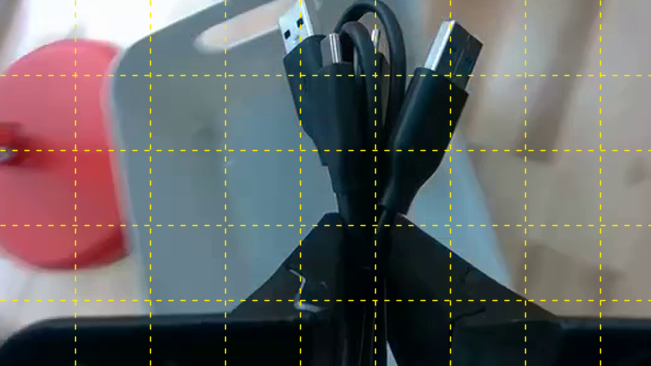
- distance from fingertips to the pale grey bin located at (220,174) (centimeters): 14.8
